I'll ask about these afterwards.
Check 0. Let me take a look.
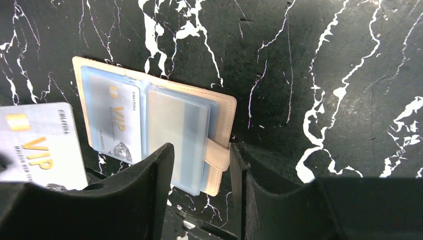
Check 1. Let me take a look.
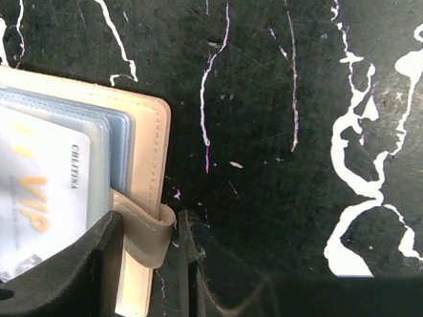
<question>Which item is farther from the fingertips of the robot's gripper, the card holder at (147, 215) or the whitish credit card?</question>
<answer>The whitish credit card.</answer>
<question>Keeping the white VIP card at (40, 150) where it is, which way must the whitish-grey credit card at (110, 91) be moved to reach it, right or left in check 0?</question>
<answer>Left.</answer>
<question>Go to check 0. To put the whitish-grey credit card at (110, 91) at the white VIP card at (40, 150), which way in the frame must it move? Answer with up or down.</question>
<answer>Down.</answer>
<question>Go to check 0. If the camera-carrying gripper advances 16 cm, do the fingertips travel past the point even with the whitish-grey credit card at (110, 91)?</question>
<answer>Yes.</answer>
